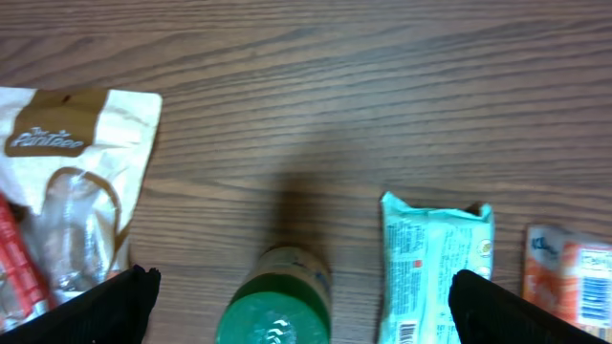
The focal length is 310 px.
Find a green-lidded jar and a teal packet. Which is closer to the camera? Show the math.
Green-lidded jar: at (279, 309), depth: about 16.6 cm
Teal packet: at (438, 239), depth: about 21.5 cm
Comparison: 16.6 < 21.5
Answer: green-lidded jar
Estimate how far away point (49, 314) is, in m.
0.064
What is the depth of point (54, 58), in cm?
26.2
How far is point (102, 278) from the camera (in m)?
0.242
